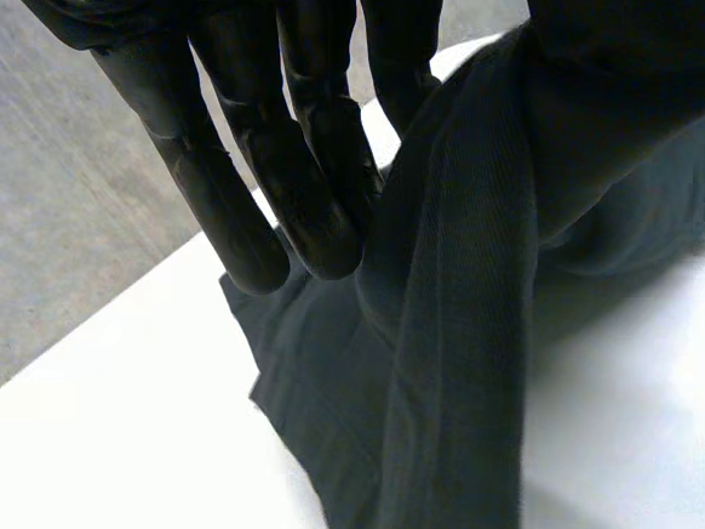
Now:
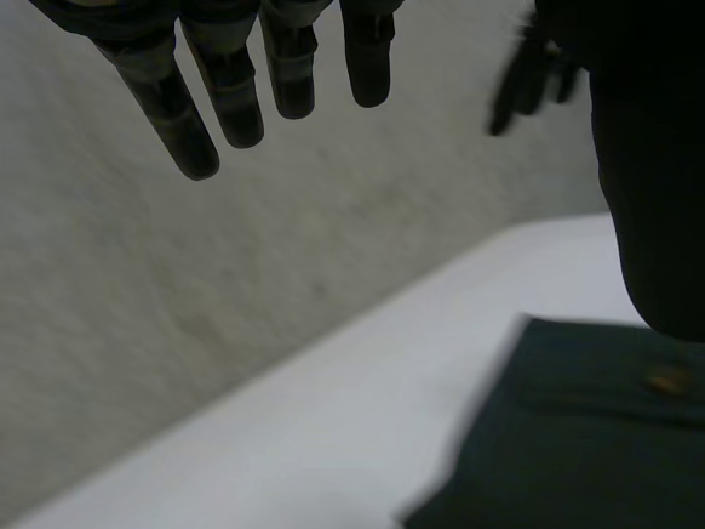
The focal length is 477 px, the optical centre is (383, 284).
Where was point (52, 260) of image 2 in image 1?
out of view
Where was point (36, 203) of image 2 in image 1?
out of view
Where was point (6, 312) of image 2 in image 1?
out of view
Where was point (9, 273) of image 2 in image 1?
out of view
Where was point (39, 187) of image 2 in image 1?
out of view
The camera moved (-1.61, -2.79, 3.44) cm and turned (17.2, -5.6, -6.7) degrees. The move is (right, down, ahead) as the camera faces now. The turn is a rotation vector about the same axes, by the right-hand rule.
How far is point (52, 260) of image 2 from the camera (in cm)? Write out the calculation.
In image 1: out of view, so can't triangulate
Estimated depth ≈ 54.2 cm
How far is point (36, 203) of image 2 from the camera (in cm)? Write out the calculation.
In image 1: out of view, so can't triangulate
Estimated depth ≈ 53.3 cm
